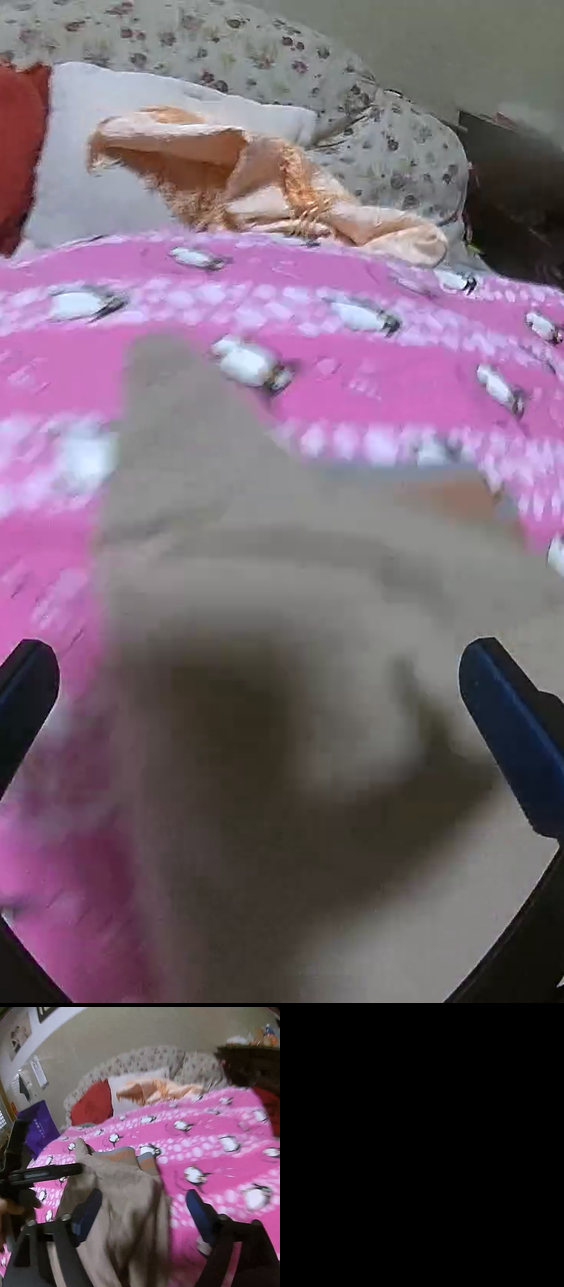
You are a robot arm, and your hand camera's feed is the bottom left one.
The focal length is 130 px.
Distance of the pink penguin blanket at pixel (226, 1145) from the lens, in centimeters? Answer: 24.1 cm
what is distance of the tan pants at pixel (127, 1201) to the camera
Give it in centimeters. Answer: 18.5 cm
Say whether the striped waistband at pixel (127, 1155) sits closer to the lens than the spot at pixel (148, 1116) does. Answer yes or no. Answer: yes
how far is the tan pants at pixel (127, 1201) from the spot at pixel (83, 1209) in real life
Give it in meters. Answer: 0.114 m
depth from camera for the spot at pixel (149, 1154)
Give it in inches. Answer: 10.1 in
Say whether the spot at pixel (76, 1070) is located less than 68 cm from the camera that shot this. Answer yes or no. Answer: no
